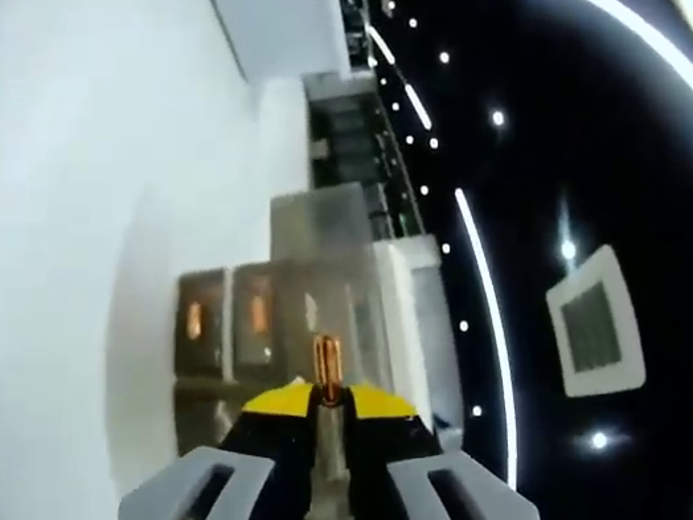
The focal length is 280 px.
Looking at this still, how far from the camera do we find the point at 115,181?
0.589 ft

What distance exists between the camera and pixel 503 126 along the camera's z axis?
8.554ft

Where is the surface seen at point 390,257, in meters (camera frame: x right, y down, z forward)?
(0.040, -0.002, 0.251)

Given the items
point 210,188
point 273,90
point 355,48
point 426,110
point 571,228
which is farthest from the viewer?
point 355,48

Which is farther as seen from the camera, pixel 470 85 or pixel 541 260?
pixel 470 85

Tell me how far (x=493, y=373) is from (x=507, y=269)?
1.605 metres

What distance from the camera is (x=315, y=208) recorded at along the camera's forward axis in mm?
183

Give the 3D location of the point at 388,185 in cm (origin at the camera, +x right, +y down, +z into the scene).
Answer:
(83.3, -146.9, 539.7)

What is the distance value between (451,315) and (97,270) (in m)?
5.341

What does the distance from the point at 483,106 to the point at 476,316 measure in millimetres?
3091

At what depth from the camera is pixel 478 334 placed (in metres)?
3.989

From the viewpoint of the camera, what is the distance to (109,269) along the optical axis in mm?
169

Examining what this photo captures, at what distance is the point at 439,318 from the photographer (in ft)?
16.214

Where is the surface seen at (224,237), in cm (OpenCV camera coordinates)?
(-18.6, -3.4, 39.8)

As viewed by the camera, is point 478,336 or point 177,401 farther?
point 478,336

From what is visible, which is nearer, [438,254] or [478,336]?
[478,336]

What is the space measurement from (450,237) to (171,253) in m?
4.987

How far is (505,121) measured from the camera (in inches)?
99.76

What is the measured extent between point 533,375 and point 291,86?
3.456 metres

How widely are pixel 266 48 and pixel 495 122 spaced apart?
10.593ft

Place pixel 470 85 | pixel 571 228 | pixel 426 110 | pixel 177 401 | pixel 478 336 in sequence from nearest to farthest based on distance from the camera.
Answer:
pixel 177 401, pixel 571 228, pixel 470 85, pixel 478 336, pixel 426 110

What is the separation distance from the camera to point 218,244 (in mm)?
379

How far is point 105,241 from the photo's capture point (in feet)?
0.546
